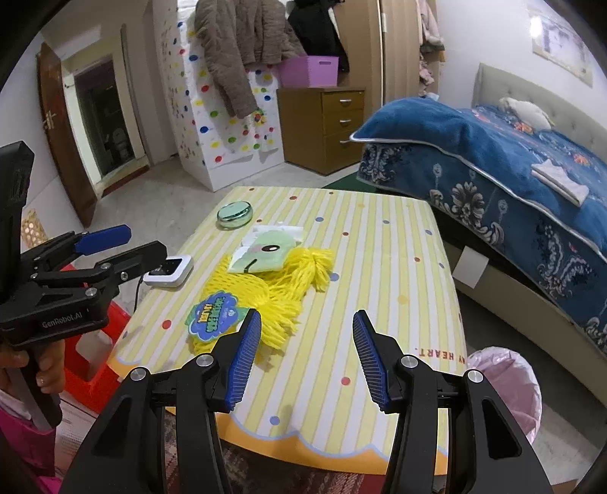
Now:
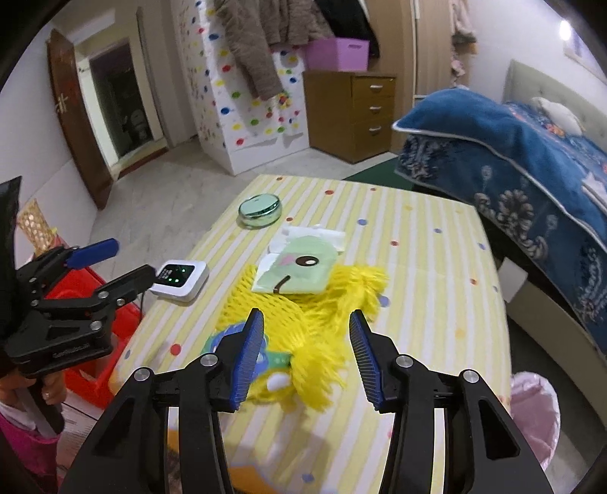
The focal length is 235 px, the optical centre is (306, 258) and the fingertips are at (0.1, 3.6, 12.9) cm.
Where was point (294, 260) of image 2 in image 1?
[261, 248]
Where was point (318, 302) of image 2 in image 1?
[279, 278]
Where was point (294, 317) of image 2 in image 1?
[258, 286]
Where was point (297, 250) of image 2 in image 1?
[264, 241]
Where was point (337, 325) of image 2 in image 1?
[292, 291]
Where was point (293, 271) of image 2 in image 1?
[259, 256]
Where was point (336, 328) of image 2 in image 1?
[291, 293]
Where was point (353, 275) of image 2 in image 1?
[304, 254]
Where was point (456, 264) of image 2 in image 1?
[402, 246]
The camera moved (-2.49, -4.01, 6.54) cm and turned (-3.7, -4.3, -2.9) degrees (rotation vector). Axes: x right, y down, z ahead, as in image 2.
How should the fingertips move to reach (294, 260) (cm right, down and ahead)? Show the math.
Match in image 1: (261, 248)
Lens distortion: small
With the camera's turn undone = (261, 248) rotated by (3.7, 4.3, 2.9) degrees = (280, 231)
Parallax in y = 231 − 260 = -29 px
Pixels from centre = 231 − 258 = -27 px
Depth = (focal length × move down − pixels from centre × move ahead) ÷ parallax = (235 × (-4.01) − (-27) × 6.54) ÷ (-29) = (-942.35 − (-176.58)) ÷ (-29) = -765.77 ÷ (-29) = 26.4 cm
Right of the camera = (x − centre x) × depth ÷ focal length = (294 − 306) × 26.4 ÷ 235 = -1.3 cm
Down from the camera = (y − centre y) × depth ÷ focal length = (260 − 258) × 26.4 ÷ 235 = 0.2 cm
Offset = (right, down, depth) − fingertips = (-1.3, 0.2, 26.4) − (0.1, 3.6, 12.9) = (-1.4, -3.4, 13.5) cm
Between the fingers? no
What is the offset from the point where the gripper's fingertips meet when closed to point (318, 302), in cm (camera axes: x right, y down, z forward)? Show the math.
Match in image 1: (279, 278)
Lens distortion: small
With the camera's turn undone = (279, 278) rotated by (3.7, 4.3, 2.9) degrees = (296, 262)
Parallax in y = 262 − 302 = -40 px
Pixels from centre = 262 − 258 = 4 px
Depth = (focal length × move down − pixels from centre × move ahead) ÷ parallax = (235 × (-4.01) − 4 × 6.54) ÷ (-40) = (-942.35 − 26.16) ÷ (-40) = -968.51 ÷ (-40) = 24.2 cm
Right of the camera = (x − centre x) × depth ÷ focal length = (318 − 306) × 24.2 ÷ 235 = 1.2 cm
Down from the camera = (y − centre y) × depth ÷ focal length = (302 − 258) × 24.2 ÷ 235 = 4.5 cm
Offset = (right, down, depth) − fingertips = (1.2, 4.5, 24.2) − (0.1, 3.6, 12.9) = (1.1, 0.9, 11.3) cm
Between the fingers? no
